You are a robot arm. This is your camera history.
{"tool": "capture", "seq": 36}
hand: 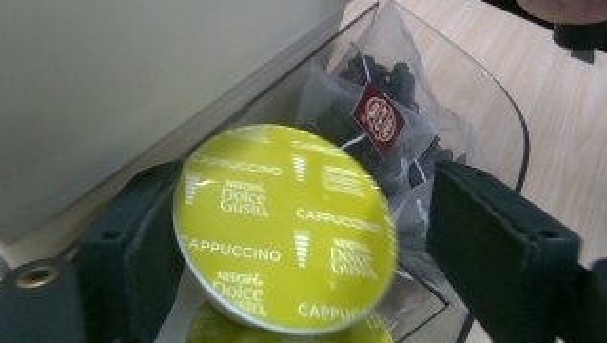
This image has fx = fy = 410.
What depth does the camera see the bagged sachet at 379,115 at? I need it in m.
Approx. 0.142 meters.

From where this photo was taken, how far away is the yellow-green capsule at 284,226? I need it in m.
Approx. 0.083 meters.

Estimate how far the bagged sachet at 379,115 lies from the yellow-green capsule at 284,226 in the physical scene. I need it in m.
Approx. 0.073 meters.

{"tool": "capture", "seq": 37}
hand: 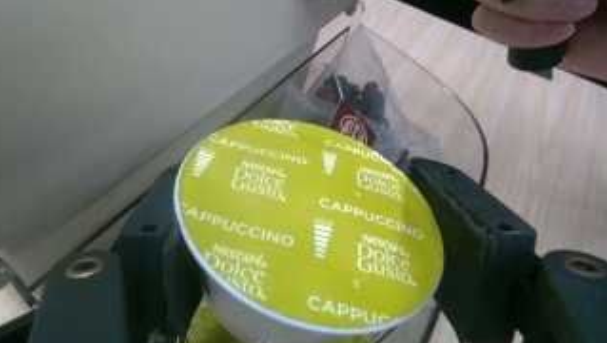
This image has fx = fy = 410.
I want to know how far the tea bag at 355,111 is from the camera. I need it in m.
Approx. 0.158 meters.

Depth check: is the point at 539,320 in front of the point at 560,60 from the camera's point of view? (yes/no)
Yes.

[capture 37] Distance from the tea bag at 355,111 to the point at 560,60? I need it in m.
Approx. 0.117 meters.

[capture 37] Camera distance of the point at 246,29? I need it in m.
Approx. 0.112 meters.

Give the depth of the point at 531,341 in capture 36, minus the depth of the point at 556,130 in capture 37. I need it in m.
-0.313 meters.

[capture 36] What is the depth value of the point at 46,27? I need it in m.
Approx. 0.057 meters.

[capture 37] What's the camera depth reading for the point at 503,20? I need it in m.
Approx. 0.190 meters.

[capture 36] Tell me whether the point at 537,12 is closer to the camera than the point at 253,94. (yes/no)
No.

